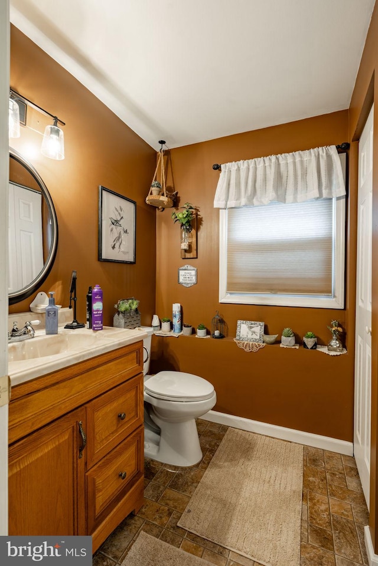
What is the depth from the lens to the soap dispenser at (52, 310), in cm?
138.3
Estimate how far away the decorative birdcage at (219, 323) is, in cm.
240.8
